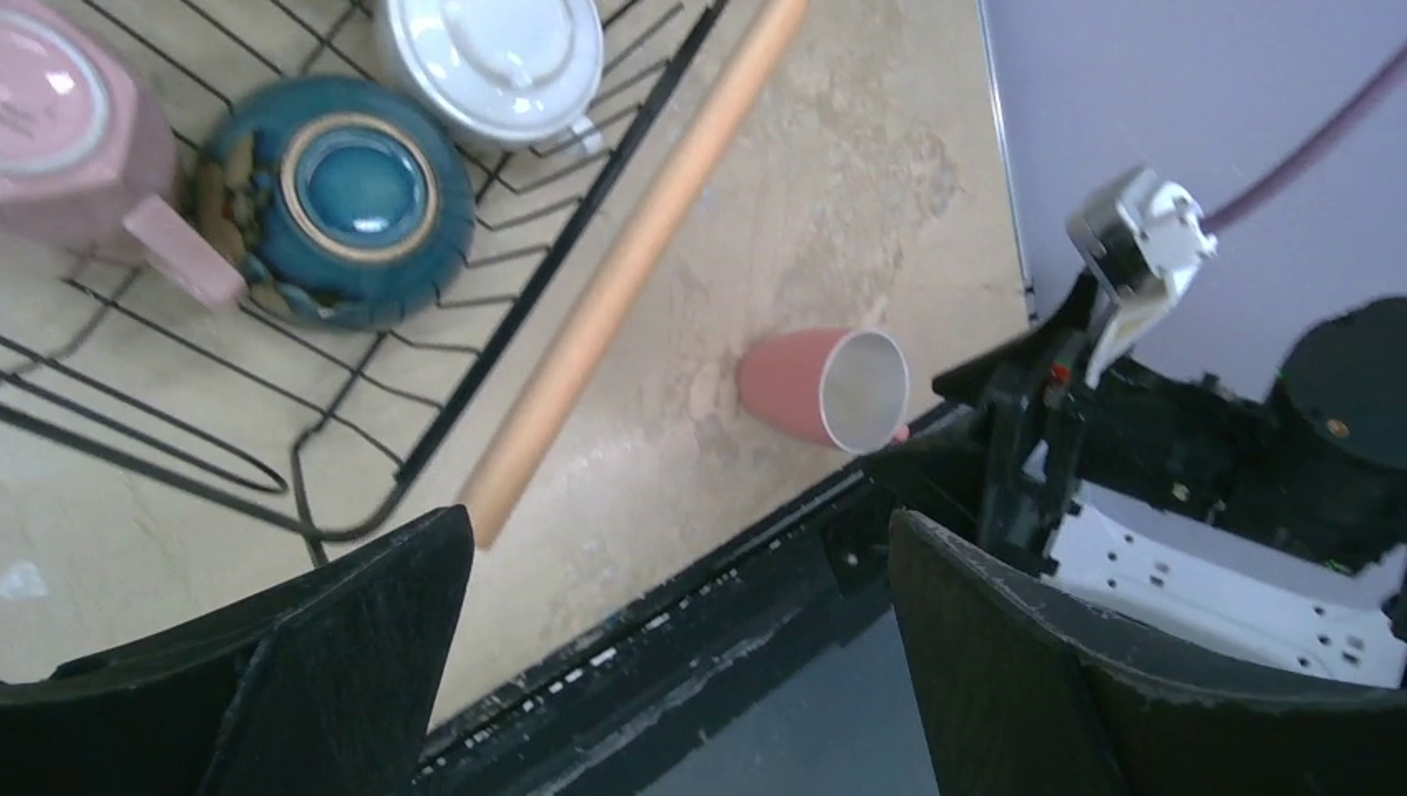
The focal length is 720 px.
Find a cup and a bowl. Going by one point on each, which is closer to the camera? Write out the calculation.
Cup: at (842, 397), depth ≈ 51.6 cm
Bowl: at (334, 191), depth ≈ 29.4 cm
Depths: 29.4 < 51.6
Closer to the camera: bowl
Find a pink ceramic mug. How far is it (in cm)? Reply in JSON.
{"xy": [90, 158], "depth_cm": 21.7}
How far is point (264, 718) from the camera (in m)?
0.08
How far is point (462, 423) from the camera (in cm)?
42.3
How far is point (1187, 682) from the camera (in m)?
0.06
